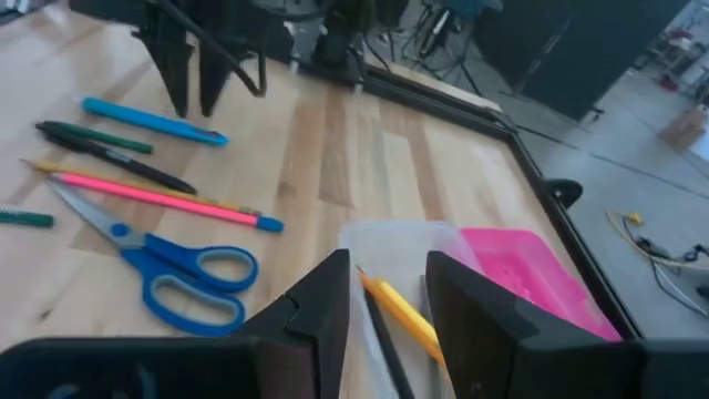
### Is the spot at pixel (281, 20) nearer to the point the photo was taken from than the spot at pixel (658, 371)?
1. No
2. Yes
1

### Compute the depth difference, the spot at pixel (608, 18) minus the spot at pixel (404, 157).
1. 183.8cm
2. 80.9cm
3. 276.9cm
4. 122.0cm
3

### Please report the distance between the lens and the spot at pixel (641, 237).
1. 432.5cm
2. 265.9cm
2

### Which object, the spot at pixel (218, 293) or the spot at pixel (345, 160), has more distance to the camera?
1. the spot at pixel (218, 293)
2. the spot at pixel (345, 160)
2

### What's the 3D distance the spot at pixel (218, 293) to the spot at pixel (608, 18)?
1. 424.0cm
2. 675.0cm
1

